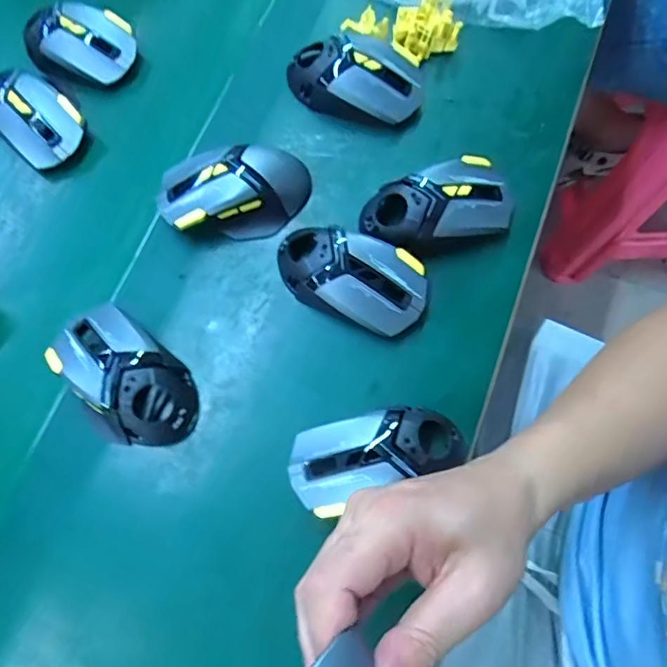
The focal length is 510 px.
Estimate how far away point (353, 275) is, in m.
0.367
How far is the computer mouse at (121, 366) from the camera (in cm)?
36.8
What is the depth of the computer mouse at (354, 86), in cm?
43.9
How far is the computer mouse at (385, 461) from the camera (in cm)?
35.0
